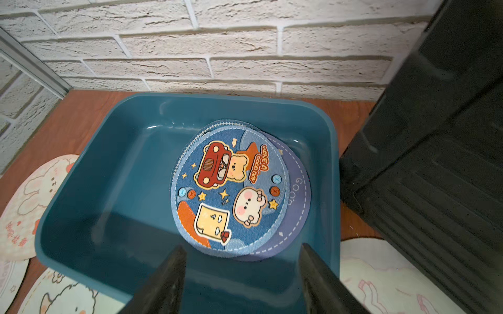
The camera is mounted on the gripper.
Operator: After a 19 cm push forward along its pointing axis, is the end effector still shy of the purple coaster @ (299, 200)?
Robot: no
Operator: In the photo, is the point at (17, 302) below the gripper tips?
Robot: Yes.
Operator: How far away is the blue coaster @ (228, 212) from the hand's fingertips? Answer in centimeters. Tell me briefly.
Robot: My estimate: 15.0 cm.
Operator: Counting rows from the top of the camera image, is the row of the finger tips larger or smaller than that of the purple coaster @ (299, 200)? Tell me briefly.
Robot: The row number is larger for the finger tips.
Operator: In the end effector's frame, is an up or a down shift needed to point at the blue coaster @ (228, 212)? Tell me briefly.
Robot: Move down.
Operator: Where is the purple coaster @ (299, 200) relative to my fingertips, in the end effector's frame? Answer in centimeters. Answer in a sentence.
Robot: Move the gripper 7.5 cm to the right, 7.1 cm down and 12.8 cm forward.
